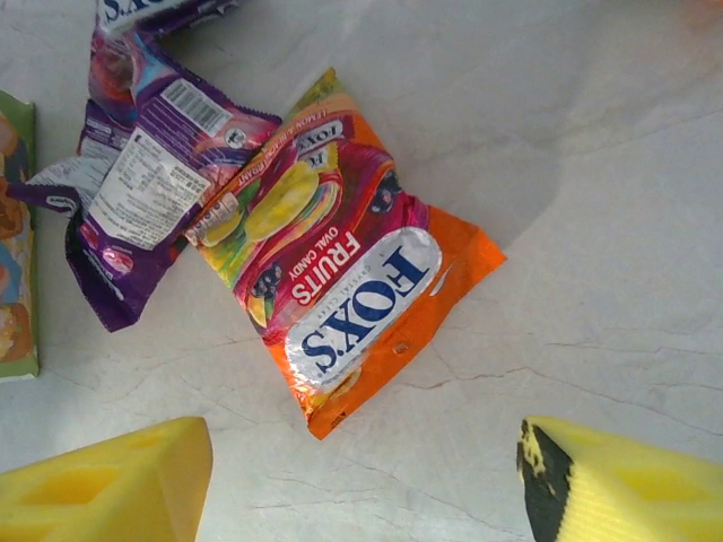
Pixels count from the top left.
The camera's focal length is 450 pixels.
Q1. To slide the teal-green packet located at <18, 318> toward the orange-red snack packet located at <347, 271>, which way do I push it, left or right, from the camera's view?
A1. right

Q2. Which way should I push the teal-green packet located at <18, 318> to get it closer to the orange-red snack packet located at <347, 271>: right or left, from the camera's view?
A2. right

